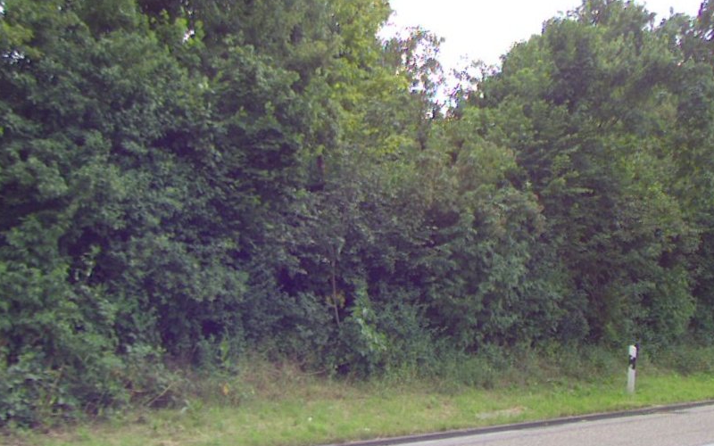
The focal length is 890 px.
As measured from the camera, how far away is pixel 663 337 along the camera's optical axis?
25.7 m

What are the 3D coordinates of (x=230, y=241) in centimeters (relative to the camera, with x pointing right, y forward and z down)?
(-216, 1496, 30)

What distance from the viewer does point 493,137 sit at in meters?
23.5

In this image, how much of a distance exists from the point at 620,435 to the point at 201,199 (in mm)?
7257

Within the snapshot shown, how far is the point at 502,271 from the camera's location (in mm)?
19594

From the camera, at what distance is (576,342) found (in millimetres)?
23447

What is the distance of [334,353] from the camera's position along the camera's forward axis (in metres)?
15.5

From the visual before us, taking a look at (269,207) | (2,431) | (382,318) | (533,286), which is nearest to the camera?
(2,431)

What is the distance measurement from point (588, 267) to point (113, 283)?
577 inches

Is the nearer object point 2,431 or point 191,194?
point 2,431

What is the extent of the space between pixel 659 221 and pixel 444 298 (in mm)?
8629

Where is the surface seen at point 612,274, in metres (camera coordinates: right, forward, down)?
(7.07, 25.93, 1.45)

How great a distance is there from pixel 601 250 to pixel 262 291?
11.2 meters

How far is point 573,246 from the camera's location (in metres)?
22.8

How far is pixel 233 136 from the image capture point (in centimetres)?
1588

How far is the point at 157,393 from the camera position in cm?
1223

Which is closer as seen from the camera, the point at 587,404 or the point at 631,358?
the point at 587,404

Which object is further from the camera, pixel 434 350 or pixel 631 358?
pixel 631 358

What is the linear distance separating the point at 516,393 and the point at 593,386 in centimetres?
243

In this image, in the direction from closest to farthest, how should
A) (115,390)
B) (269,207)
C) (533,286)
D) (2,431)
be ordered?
1. (2,431)
2. (115,390)
3. (269,207)
4. (533,286)

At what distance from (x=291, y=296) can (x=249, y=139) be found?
3835mm

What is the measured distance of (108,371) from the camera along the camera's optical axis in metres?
11.7

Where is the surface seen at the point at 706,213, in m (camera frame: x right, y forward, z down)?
(10.08, 27.62, -0.17)
